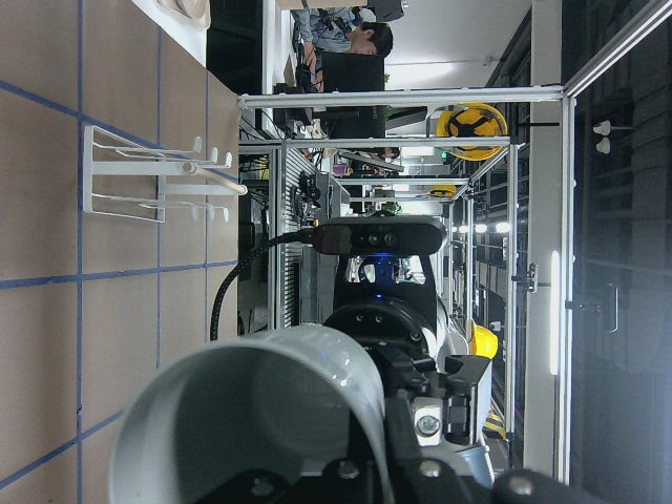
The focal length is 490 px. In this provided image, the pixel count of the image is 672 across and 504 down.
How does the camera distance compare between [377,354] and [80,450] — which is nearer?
[377,354]

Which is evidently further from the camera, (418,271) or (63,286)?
(63,286)

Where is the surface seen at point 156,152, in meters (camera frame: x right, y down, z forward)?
(-0.339, -0.182, 0.898)

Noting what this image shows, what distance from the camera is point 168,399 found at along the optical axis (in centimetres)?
16.6

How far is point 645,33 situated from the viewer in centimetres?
86.9

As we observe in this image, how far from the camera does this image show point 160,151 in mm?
893

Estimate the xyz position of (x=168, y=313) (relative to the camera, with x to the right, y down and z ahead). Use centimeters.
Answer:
(-35.2, 12.7, 99.3)

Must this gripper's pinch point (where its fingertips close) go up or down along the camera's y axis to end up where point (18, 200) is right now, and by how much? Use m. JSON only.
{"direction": "up", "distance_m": 0.121}

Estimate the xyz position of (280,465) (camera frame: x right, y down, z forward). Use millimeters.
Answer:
(-25, 91, 205)

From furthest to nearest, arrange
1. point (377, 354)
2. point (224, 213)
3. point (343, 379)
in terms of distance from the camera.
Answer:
point (224, 213), point (377, 354), point (343, 379)

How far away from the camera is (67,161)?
68.4cm

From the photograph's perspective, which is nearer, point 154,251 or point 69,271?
point 69,271

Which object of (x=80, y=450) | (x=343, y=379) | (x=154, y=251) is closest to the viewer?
(x=343, y=379)

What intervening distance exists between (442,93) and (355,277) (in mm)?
1075

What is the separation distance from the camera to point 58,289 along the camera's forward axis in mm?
672

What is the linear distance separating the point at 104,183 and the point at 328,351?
733 millimetres

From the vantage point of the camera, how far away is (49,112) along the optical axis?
646mm

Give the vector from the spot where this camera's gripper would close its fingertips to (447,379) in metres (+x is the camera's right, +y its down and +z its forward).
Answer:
(0.038, 0.001, 0.064)

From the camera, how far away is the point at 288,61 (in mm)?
2023

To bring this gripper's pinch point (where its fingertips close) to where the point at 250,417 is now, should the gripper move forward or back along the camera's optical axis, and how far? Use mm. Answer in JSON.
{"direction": "forward", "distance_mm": 47}

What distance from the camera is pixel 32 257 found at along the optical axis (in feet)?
2.04

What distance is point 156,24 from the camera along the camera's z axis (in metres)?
0.92

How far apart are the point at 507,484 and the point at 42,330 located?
2.264 feet

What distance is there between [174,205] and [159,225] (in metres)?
0.07

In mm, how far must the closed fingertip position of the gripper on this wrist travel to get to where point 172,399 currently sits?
71

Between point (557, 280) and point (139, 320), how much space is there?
3.273 feet

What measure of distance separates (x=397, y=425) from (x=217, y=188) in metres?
0.93
